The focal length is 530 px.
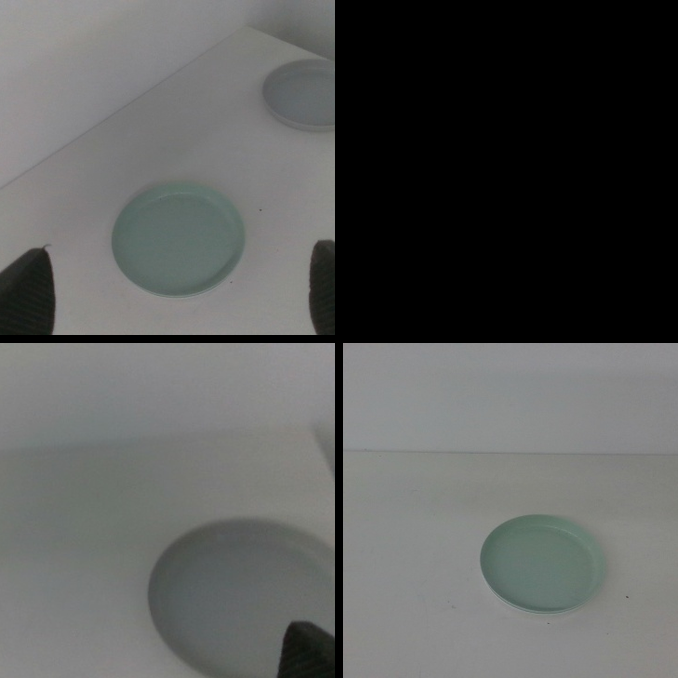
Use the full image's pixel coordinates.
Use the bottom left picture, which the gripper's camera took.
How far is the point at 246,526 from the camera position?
54.0 cm

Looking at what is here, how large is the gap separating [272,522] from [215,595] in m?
0.096

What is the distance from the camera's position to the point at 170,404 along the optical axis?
25.09 inches

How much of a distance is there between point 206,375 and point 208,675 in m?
0.333

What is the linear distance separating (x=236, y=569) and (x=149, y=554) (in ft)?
0.284

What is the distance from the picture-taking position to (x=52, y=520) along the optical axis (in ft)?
1.879

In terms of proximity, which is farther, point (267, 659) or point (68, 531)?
point (68, 531)

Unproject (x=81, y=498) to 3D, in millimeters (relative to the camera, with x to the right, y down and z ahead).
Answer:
(-97, -14, 597)

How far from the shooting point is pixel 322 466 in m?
0.629

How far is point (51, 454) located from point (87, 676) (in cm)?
29.8

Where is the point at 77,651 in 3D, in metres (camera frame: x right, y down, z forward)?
(-0.079, 0.126, 0.465)

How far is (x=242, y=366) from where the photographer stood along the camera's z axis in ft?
2.005

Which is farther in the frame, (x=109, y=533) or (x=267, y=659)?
(x=109, y=533)

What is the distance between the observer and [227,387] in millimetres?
629

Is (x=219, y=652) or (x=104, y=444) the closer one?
(x=219, y=652)

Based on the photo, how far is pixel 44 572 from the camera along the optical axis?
1.719 feet

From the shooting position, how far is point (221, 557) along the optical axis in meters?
0.527
